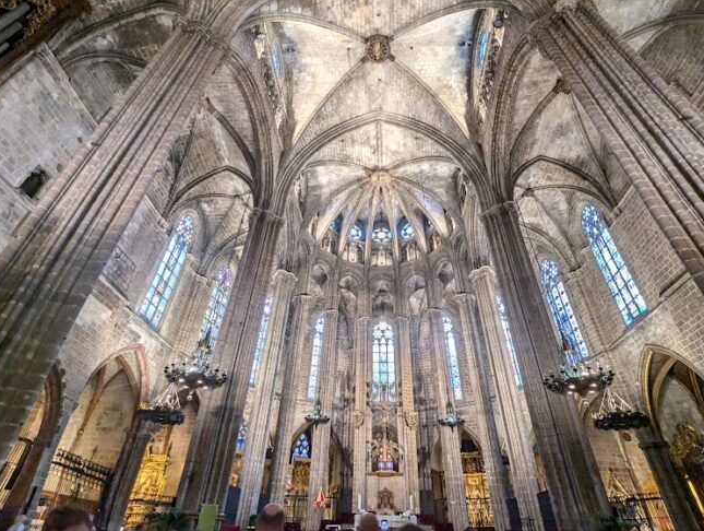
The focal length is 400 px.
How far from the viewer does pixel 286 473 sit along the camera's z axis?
646 inches

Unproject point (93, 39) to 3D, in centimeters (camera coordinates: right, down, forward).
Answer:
(-736, -645, 1111)

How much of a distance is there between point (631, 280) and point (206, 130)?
17064mm

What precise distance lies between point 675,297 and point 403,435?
42.2ft

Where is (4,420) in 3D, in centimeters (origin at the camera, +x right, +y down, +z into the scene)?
(-402, 178, 472)

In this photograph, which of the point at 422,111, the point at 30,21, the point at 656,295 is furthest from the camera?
the point at 422,111

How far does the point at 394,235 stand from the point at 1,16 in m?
18.7

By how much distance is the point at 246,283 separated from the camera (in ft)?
42.2

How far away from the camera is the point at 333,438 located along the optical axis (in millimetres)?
21788

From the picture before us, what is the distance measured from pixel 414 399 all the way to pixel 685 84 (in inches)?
666

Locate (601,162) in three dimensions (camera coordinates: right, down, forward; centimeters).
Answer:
(930, -386, 1452)

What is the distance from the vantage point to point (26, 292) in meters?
5.34

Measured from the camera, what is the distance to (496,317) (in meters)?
16.8

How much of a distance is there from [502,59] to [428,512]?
769 inches

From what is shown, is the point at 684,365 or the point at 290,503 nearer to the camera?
the point at 684,365

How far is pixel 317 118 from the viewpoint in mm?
17232

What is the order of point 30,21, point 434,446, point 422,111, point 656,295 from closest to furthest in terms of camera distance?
point 30,21 → point 656,295 → point 422,111 → point 434,446

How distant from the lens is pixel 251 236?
14.2 meters

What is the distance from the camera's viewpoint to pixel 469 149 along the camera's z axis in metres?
16.3

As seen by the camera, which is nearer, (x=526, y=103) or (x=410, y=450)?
(x=526, y=103)

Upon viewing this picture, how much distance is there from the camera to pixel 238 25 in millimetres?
11152

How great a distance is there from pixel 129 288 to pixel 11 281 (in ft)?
30.7

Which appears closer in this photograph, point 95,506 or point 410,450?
point 95,506
